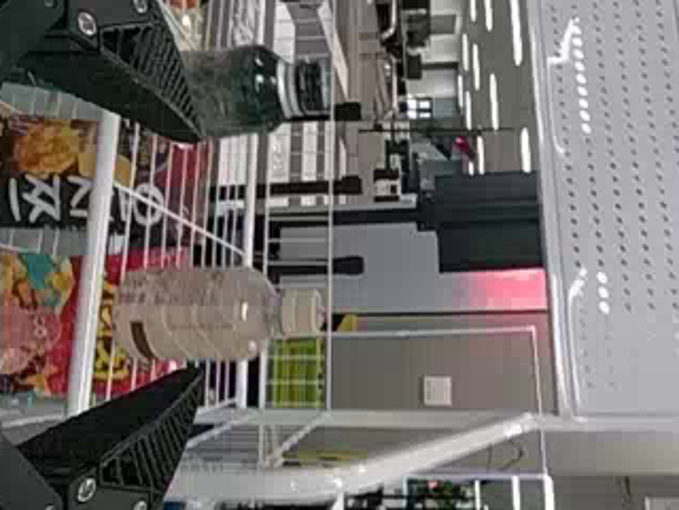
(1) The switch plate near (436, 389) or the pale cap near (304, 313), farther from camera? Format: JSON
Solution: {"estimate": "switch plate"}
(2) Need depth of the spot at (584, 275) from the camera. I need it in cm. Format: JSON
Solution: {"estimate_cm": 47.9}
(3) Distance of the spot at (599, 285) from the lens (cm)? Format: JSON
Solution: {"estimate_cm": 47.5}
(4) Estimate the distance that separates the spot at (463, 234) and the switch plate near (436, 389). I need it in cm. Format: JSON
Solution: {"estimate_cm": 87.5}
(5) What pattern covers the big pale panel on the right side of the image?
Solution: rows of small dots
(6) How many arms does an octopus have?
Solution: eight arms
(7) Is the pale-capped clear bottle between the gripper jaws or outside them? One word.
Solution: between
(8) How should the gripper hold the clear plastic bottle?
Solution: Close gently around the middle of the body so the thin plastic doesn't get crushed.
